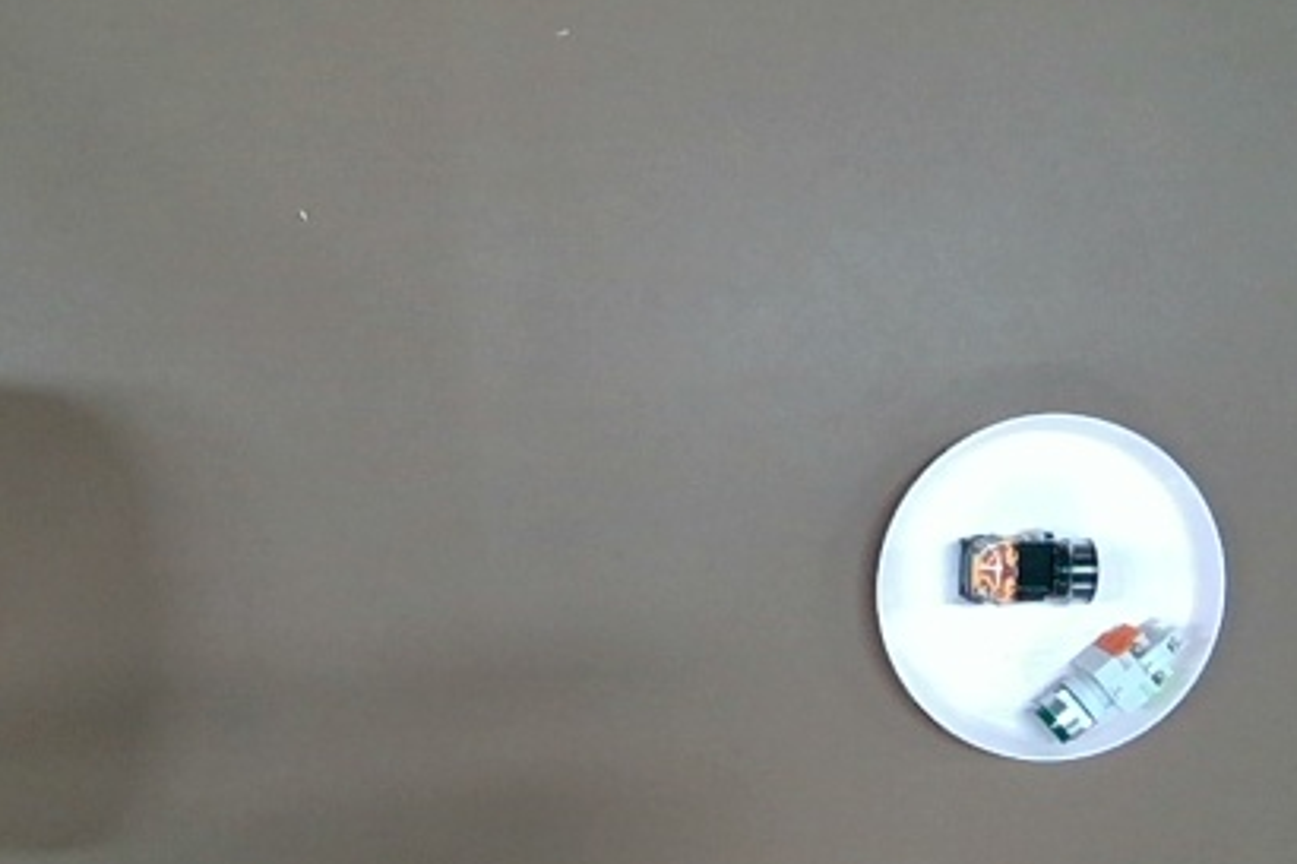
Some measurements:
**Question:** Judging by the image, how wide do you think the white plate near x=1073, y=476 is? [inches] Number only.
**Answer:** 7

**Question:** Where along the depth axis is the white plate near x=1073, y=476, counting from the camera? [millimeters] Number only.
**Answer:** 655

